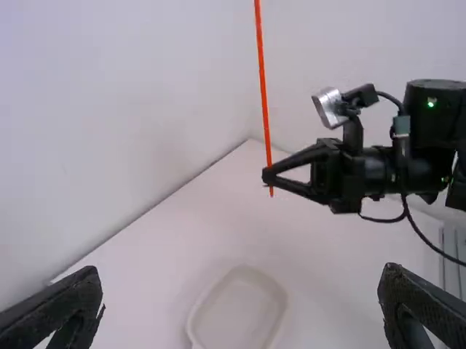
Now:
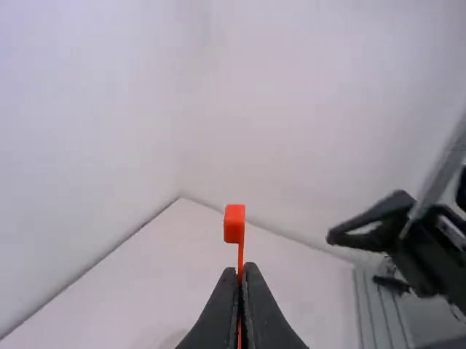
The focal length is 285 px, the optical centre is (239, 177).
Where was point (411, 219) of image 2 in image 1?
moved
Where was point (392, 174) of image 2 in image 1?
out of view
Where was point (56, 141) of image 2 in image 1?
[125, 68]
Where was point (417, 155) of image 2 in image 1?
out of view
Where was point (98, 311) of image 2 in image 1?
[169, 238]
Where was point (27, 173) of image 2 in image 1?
[100, 100]
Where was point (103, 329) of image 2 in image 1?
[173, 255]
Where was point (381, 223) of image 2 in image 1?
moved
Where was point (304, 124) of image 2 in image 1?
[399, 52]
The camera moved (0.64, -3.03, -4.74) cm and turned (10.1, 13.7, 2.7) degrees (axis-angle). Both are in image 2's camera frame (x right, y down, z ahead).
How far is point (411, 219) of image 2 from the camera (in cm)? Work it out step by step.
In image 1: it moved, so can't triangulate
Depth ≈ 25.5 cm
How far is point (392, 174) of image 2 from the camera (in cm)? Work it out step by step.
In image 1: out of view, so can't triangulate
Depth ≈ 86.1 cm
